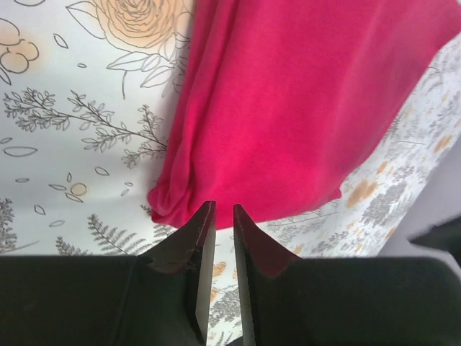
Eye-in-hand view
aligned with the cloth at (x=297, y=88) within 3 centimeters? Nope.
How far forward of the tool tip is the cloth at (x=297, y=88), along the tool axis? 5.5 centimeters or so.
